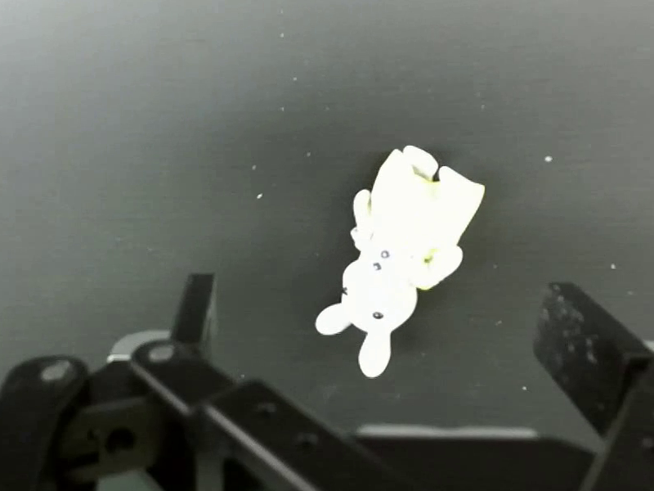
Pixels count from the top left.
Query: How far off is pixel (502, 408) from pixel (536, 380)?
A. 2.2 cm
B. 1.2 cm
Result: A
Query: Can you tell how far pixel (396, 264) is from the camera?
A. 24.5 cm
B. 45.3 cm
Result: A
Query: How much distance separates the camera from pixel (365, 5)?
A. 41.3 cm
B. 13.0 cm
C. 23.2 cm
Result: C
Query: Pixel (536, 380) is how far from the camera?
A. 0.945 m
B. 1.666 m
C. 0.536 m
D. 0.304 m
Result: D
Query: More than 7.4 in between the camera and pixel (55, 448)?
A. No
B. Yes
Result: A
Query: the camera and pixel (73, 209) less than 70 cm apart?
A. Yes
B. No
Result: A
